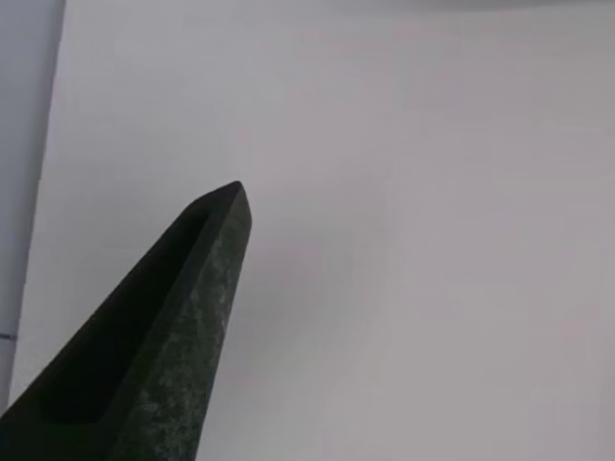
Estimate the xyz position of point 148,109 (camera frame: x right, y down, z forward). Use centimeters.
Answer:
(-9.5, -7.6, 46.7)

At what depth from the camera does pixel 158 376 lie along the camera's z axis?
0.088m

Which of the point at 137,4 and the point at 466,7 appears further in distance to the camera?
the point at 137,4

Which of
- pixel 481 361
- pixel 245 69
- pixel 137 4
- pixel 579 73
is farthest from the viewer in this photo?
pixel 137 4

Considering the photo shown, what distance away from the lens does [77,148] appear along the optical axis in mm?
472

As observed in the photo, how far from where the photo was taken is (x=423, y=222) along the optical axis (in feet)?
1.296

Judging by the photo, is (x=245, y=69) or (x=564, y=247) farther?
(x=245, y=69)

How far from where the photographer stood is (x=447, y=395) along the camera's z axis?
364 mm

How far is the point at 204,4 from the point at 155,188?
128 mm

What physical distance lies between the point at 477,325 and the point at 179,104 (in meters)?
0.232

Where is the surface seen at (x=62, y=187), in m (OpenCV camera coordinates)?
(-0.144, -0.027, 0.465)

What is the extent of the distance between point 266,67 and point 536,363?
245mm

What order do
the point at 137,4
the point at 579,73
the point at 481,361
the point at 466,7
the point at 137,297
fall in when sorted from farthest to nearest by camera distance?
the point at 137,4 → the point at 466,7 → the point at 579,73 → the point at 481,361 → the point at 137,297

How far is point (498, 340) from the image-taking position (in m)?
0.364

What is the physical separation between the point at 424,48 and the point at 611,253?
0.170 meters

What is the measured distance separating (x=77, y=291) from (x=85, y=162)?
0.266 feet

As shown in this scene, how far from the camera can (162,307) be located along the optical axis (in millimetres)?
97

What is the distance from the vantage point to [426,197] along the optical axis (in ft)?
1.307

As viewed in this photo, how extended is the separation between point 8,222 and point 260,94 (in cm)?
16.6

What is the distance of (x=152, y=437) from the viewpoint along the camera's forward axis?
0.282 feet

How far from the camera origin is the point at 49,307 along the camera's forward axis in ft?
1.456

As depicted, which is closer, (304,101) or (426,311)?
(426,311)

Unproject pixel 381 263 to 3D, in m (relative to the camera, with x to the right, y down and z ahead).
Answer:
(0.043, 0.018, 0.395)
